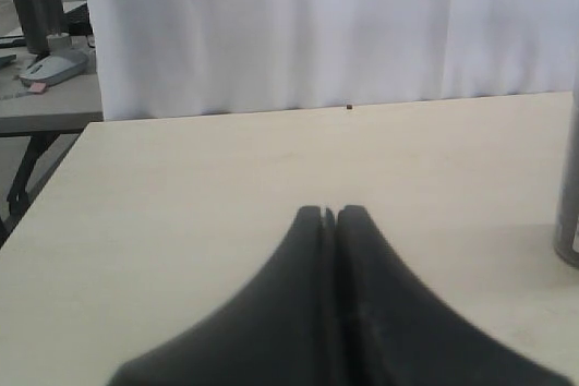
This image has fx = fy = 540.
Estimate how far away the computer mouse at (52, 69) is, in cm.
91.3
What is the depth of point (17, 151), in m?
1.326
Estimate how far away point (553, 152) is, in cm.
58.0
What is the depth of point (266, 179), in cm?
54.4
